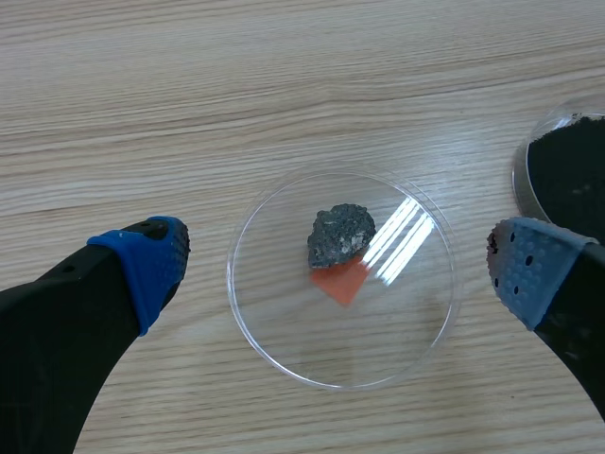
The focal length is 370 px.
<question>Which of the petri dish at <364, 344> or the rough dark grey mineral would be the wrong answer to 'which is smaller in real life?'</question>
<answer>The petri dish.</answer>
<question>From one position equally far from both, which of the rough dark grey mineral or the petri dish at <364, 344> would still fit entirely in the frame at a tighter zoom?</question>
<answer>The rough dark grey mineral.</answer>
